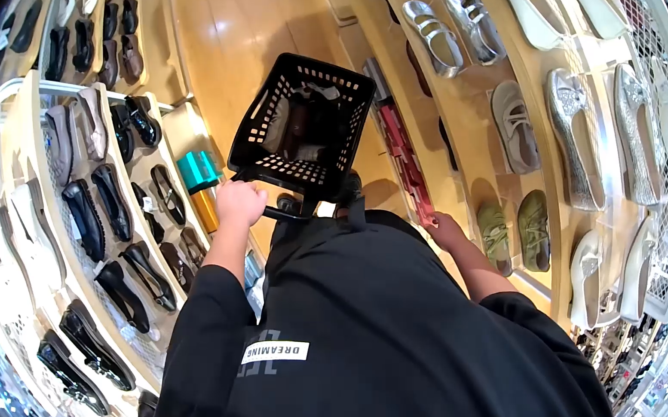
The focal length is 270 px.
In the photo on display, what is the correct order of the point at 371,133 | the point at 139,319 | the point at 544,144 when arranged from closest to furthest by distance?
the point at 544,144 < the point at 139,319 < the point at 371,133

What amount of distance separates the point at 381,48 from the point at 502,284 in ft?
2.75

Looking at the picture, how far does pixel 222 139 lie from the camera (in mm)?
1288

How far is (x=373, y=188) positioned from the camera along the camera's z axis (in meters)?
1.36

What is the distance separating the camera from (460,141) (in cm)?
61.6

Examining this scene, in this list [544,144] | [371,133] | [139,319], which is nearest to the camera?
[544,144]

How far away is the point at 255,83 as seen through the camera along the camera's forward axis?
126.7 centimetres

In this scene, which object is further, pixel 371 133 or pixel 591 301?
pixel 371 133

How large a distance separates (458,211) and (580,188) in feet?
2.27

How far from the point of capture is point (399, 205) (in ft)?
5.46

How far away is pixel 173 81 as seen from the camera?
1130mm

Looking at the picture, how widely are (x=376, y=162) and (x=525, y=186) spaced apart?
0.81 metres

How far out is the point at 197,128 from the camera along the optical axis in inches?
47.25

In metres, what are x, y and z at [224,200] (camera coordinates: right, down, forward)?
(-0.229, -0.016, 0.522)

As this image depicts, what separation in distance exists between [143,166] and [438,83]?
3.525ft

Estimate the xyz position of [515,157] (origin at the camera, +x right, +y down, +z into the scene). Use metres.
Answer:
(0.415, -0.122, 0.498)

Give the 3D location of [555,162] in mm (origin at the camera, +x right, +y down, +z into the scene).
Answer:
(353, -77, 311)

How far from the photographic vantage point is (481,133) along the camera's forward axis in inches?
23.87

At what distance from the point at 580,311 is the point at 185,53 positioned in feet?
6.34

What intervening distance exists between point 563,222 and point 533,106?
8.27 inches

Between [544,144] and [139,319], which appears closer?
[544,144]

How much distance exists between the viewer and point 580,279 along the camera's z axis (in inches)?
12.38
